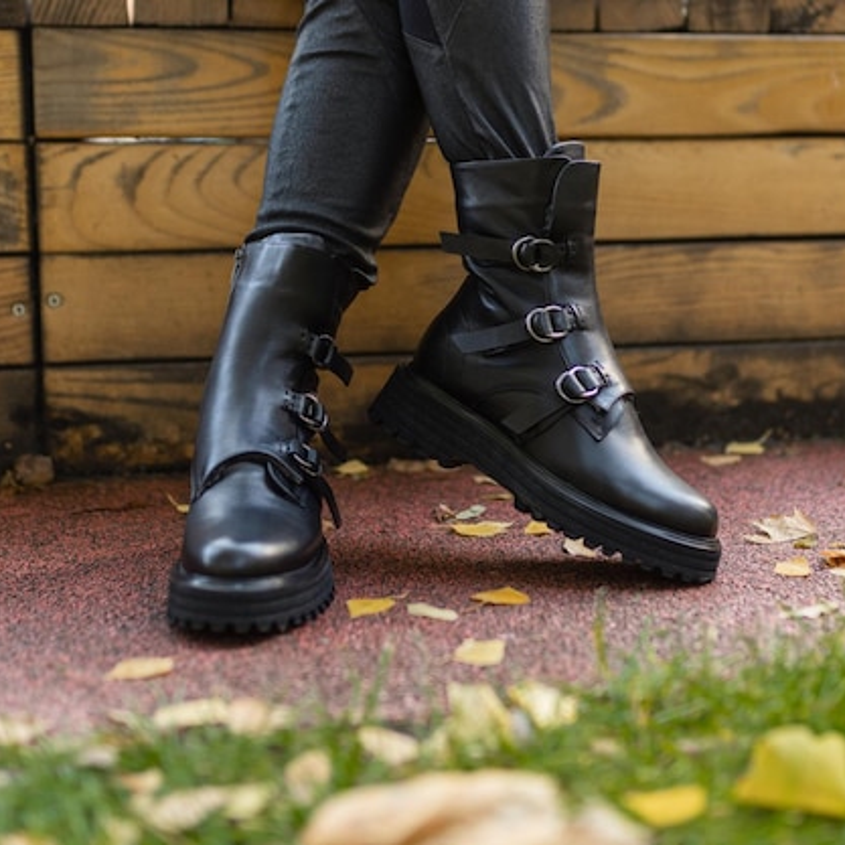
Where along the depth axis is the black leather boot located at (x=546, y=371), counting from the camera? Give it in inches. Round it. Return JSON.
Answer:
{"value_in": 58}
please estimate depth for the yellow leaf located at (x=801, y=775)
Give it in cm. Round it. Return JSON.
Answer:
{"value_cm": 111}
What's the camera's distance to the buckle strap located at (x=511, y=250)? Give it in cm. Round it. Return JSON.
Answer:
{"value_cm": 147}
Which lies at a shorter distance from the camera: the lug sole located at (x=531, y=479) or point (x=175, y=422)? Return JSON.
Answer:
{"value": "lug sole located at (x=531, y=479)"}
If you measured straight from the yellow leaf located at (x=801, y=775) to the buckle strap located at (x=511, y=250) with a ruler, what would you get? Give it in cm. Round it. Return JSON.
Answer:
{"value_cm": 49}
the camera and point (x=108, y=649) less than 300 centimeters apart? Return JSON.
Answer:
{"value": true}
